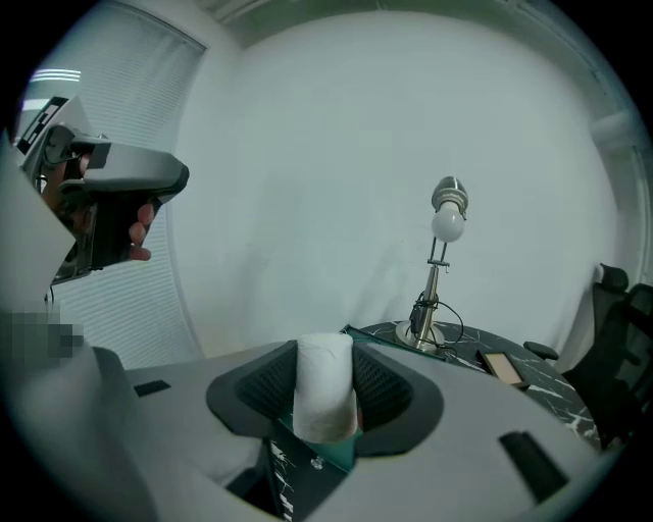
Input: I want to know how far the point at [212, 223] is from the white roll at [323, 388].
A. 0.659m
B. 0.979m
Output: B.
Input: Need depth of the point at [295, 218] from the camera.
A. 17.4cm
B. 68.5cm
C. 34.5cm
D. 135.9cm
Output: B.
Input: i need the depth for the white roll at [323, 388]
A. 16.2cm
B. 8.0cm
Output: B.
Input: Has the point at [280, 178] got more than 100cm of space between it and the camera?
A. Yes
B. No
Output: B.
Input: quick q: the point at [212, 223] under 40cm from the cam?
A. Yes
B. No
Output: B.
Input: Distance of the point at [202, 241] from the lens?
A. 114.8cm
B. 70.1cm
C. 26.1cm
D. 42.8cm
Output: B.
